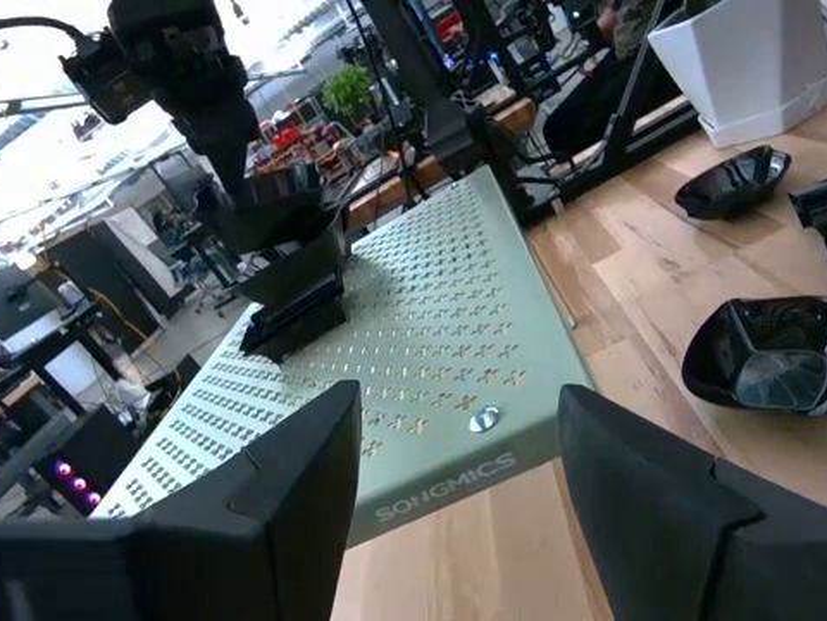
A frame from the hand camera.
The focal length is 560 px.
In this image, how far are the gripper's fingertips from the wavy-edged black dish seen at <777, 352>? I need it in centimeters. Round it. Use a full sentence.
Distance from the claw tips to the wavy-edged black dish seen at <777, 352> is estimated at 26 centimeters.
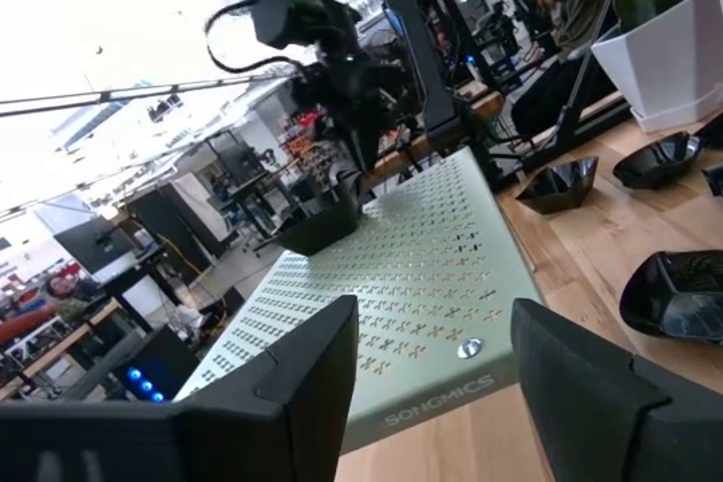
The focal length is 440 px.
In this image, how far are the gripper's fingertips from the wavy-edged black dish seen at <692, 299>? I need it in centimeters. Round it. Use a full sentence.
Distance from the claw tips to the wavy-edged black dish seen at <692, 299> is estimated at 26 centimeters.
